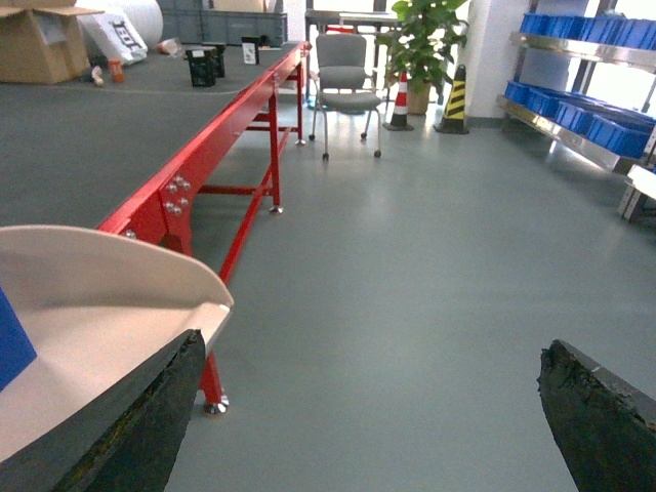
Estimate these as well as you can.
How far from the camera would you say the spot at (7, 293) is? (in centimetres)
Close to 26.2 centimetres.
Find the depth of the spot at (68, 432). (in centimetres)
I'd estimate 6.6 centimetres.
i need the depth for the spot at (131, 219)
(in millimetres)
I'd estimate 700 millimetres.
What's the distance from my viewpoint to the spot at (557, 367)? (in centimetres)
Maybe 9.2 centimetres.
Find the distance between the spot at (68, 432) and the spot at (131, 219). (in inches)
Approximately 28.0 inches.
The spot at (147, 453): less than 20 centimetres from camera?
yes
